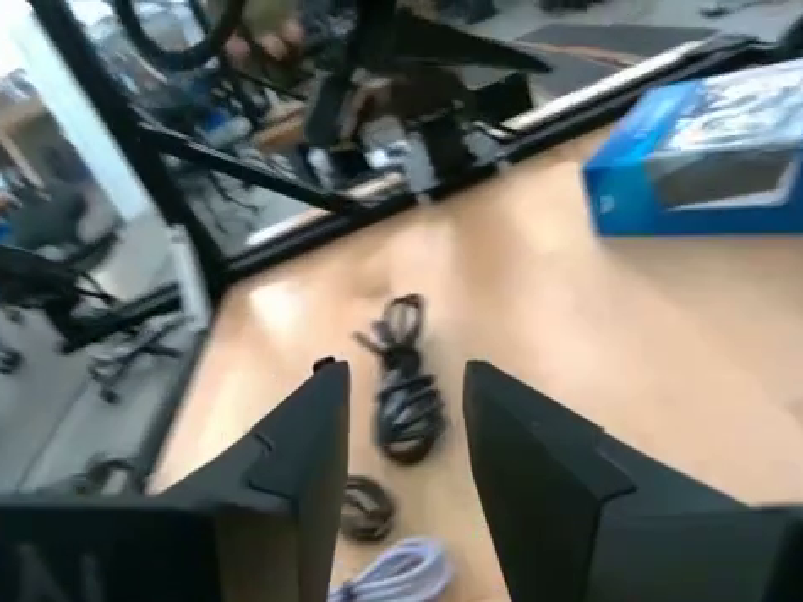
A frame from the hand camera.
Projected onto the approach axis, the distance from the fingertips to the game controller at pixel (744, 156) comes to 287 millimeters.
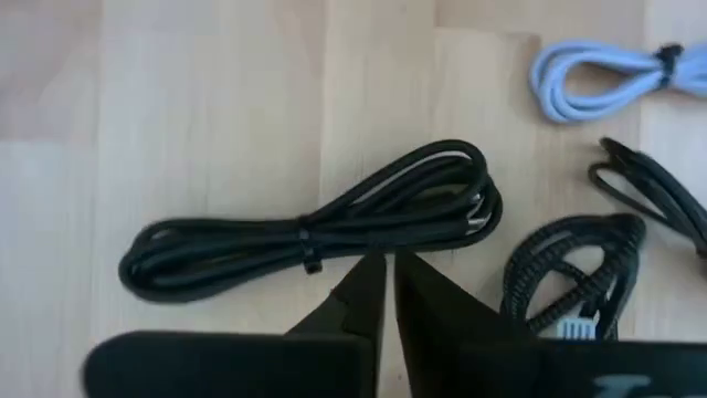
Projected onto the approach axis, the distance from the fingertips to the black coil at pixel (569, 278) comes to 41 millimeters.
